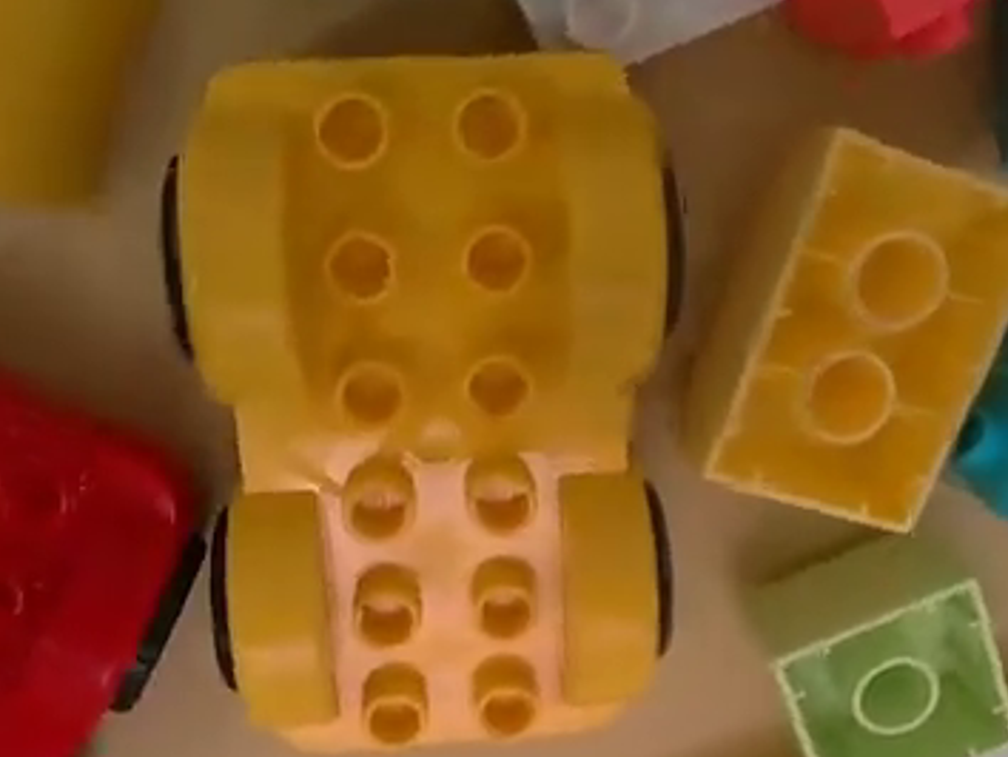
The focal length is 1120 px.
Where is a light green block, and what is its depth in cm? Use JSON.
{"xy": [878, 638], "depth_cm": 16.6}
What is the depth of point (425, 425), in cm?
14.3
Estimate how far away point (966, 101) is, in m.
0.157
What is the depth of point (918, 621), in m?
0.166
